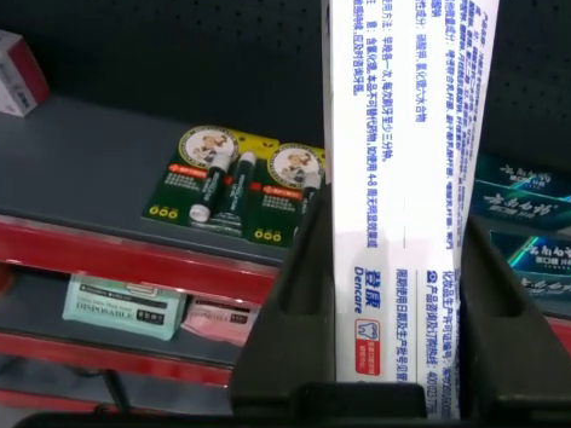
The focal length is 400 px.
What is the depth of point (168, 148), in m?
0.382
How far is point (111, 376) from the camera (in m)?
0.946
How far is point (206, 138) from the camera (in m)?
0.396
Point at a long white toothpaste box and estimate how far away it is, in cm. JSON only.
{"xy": [9, 90], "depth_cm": 34.7}
